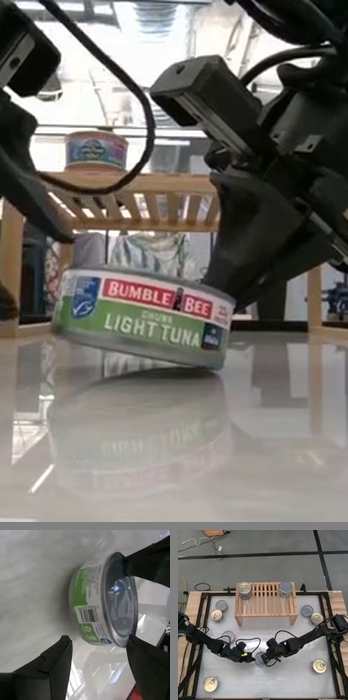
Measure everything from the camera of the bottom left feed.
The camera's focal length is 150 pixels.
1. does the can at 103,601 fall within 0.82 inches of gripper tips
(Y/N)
N
